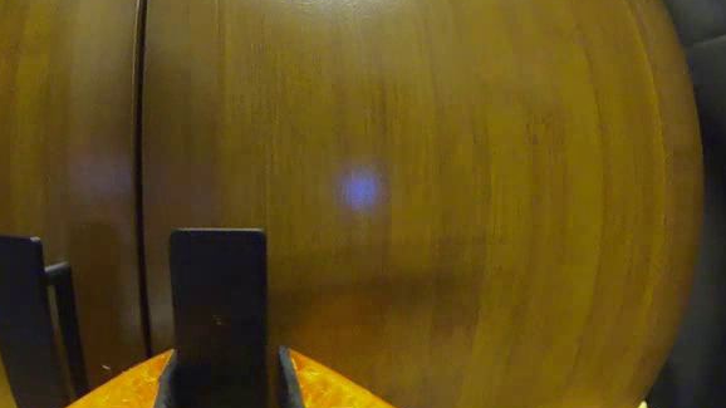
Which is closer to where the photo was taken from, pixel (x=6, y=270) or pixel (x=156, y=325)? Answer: Pixel (x=6, y=270), by the look of it.
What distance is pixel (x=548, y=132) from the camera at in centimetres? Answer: It's about 16.0 cm away.
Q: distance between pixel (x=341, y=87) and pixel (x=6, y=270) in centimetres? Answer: 15.5 cm or so.
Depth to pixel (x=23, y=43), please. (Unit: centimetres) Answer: I'd say 13.0 cm.
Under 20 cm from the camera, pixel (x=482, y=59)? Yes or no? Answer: yes
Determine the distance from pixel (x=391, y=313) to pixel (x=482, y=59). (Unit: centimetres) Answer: Around 12.2 cm.
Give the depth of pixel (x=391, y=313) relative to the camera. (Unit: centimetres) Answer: I'd say 15.9 cm.
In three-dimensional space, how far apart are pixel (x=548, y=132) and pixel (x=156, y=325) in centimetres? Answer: About 19.2 cm, straight-line.
